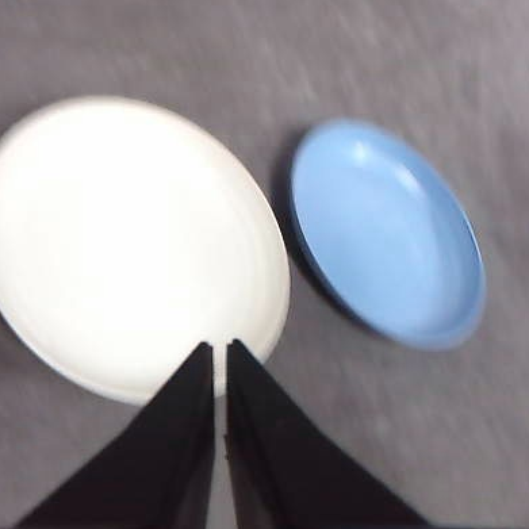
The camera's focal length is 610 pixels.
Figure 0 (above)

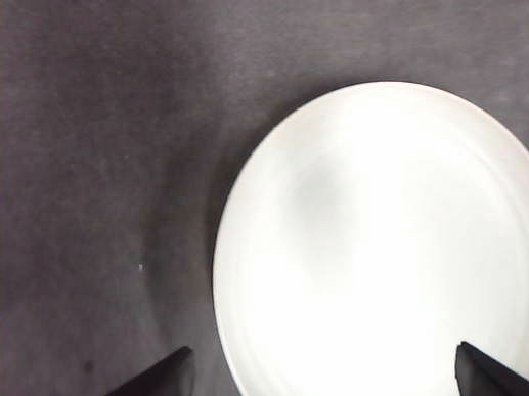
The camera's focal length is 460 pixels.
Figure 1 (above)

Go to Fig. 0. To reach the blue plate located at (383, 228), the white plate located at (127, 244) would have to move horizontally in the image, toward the right.
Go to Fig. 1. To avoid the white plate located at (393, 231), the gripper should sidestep left.
